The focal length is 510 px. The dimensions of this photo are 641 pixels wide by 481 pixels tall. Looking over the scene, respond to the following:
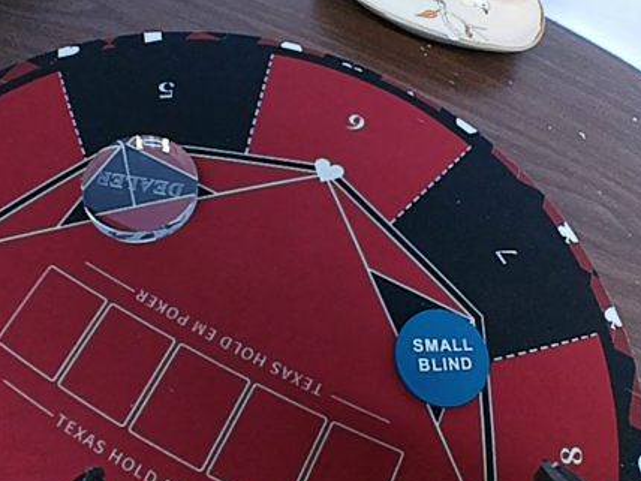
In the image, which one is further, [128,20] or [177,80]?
[128,20]

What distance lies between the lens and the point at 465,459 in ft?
0.692

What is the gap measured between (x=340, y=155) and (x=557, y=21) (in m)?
0.342

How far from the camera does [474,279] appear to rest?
0.854 feet

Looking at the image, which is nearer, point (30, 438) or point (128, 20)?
point (30, 438)

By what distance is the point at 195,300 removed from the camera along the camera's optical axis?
0.225 m

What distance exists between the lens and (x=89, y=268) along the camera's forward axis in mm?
221

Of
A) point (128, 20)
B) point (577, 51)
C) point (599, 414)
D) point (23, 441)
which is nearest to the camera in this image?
point (23, 441)

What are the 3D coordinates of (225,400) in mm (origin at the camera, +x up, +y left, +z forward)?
(-68, 40, 206)

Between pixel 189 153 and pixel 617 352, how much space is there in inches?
10.50

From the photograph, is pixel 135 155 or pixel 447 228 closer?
pixel 135 155

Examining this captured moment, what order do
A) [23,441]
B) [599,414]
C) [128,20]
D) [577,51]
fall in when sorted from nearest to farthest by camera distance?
1. [23,441]
2. [599,414]
3. [128,20]
4. [577,51]

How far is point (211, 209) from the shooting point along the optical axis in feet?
0.823

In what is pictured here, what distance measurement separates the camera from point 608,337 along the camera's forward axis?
258 millimetres

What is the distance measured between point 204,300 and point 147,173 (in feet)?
0.243

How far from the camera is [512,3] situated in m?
0.398

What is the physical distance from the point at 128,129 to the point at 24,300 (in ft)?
0.366

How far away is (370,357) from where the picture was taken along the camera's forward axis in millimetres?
228

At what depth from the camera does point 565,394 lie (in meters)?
0.236

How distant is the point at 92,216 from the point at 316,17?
8.85 inches

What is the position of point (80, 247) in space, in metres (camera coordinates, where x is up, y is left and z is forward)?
(-0.004, 0.115, 0.226)

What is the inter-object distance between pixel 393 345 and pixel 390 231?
63 millimetres

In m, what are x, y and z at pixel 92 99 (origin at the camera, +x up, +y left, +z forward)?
(0.083, 0.135, 0.272)
